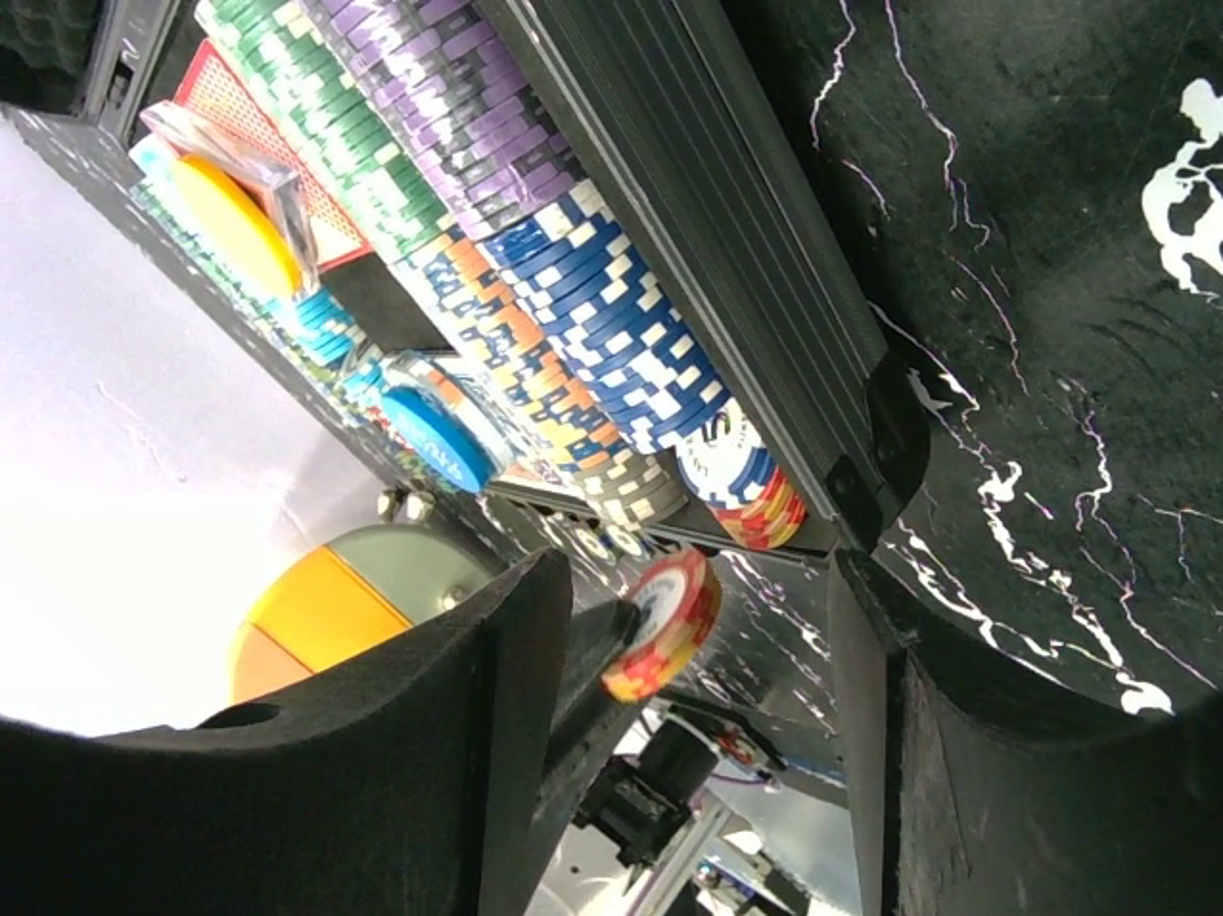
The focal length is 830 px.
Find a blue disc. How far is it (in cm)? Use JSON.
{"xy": [451, 451], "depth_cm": 30.1}
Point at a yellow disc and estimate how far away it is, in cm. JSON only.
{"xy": [230, 219], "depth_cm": 25.7}
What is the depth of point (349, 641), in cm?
69.7
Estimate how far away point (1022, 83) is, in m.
0.15
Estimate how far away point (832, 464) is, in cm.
20.4
